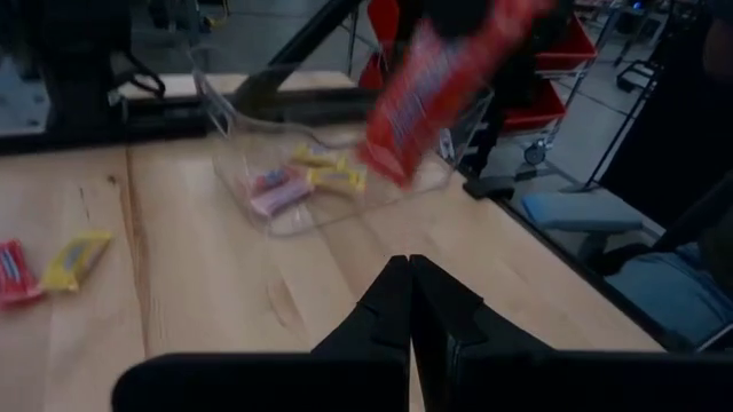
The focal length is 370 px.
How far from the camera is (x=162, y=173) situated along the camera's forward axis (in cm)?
35.0

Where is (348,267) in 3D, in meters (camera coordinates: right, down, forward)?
(-0.016, 0.046, 0.294)

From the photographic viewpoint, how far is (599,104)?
3.633 metres

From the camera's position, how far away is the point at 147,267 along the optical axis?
0.264 metres

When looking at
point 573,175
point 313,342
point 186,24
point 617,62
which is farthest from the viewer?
point 617,62

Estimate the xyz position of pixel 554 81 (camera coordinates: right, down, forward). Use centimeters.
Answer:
(109.0, -74.8, 216.0)

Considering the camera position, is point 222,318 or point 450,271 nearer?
point 222,318

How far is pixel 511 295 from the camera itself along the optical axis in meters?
0.298

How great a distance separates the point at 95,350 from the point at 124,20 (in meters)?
0.278

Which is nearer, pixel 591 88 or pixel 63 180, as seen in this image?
pixel 63 180

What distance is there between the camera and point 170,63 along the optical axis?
2.364 m

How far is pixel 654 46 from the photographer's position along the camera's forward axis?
12.303ft

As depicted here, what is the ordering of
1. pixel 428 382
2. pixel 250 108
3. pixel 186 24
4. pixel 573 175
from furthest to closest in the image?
pixel 186 24, pixel 573 175, pixel 250 108, pixel 428 382

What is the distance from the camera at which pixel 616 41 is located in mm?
4001

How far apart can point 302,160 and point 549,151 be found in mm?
2611

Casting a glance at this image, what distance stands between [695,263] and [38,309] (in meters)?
0.880

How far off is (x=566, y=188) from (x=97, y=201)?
2386 millimetres

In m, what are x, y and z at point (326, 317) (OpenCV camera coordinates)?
(-0.029, 0.074, 0.255)

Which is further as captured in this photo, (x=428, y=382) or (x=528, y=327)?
(x=528, y=327)

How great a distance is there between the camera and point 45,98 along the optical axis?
0.372 meters

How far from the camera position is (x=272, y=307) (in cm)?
25.4

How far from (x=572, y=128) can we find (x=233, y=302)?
10.922ft

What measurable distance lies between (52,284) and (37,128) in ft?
0.641
